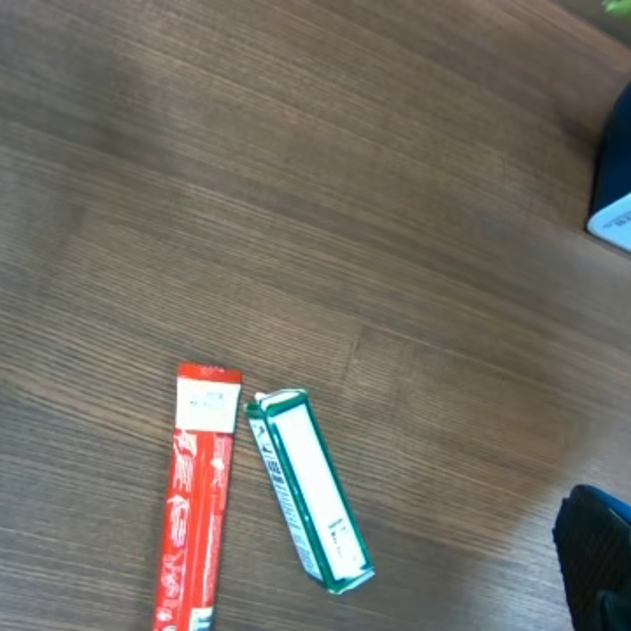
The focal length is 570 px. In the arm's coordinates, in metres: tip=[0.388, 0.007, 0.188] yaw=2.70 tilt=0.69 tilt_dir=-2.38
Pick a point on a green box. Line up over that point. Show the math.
Green box: at (325, 531)
Where the gripper would land: (160, 451)
Gap right in the picture ~ 0.074 m
Gap up in the picture ~ -0.036 m
Picture right, in the arm's axes = (cos(yaw), sin(yaw)) = (cos(2.70), sin(2.70)) = (-0.904, 0.427)
Picture up, in the arm's axes = (-sin(yaw), cos(yaw)) = (-0.427, -0.904)
Move = gap right * picture right + gap up * picture up = 0.074 * (-0.904, 0.427) + (-0.036) * (-0.427, -0.904) = (-0.052, 0.064) m
Target = tip + move = (0.388, 0.007) + (-0.052, 0.064) = (0.336, 0.071) m
Distance to move = sqrt((-0.052)**2 + 0.064**2) = 0.082 m
Lined up before moving (within 0.02 m)? 0.082 >= 0.02, so no
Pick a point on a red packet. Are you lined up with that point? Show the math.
Red packet: at (209, 384)
Where the gripper would land: (160, 451)
Gap right in the picture ~ 0.022 m
Gap up in the picture ~ 0.034 m
Picture right, in the arm's axes = (cos(yaw), sin(yaw)) = (cos(2.70), sin(2.70)) = (-0.904, 0.427)
Picture up, in the arm's axes = (-sin(yaw), cos(yaw)) = (-0.427, -0.904)
Move = gap right * picture right + gap up * picture up = 0.022 * (-0.904, 0.427) + 0.034 * (-0.427, -0.904) = (-0.034, -0.021) m
Target = tip + move = (0.388, 0.007) + (-0.034, -0.021) = (0.354, -0.014) m
Distance to move = sqrt((-0.034)**2 + (-0.021)**2) = 0.040 m
Lined up (within 0.02 m)? 0.040 >= 0.02, so no
